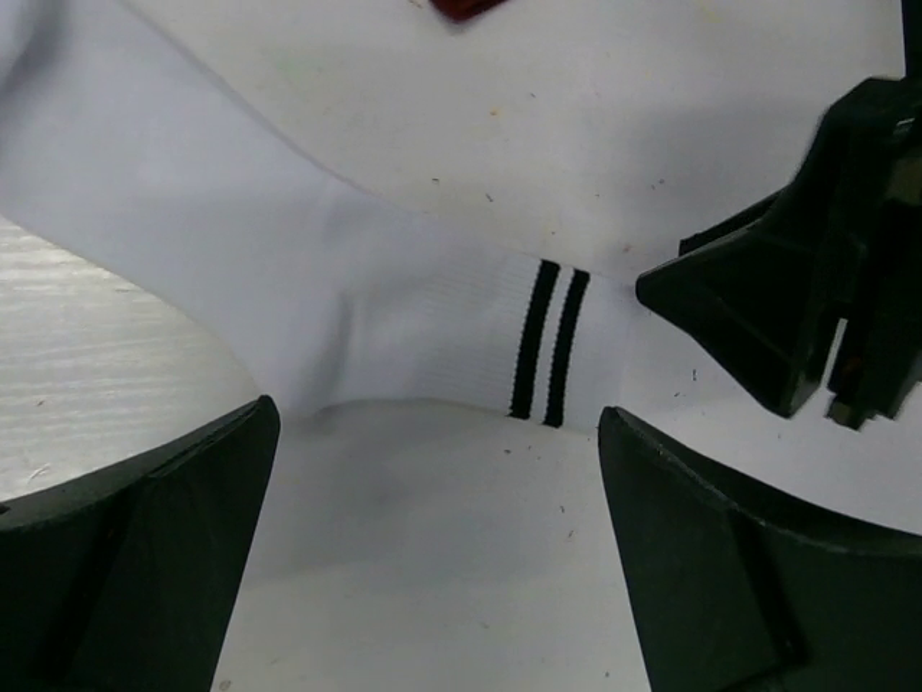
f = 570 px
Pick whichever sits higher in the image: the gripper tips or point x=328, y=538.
the gripper tips

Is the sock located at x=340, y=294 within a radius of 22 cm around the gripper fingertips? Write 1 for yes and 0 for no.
1

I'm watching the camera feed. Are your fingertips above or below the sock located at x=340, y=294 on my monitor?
below

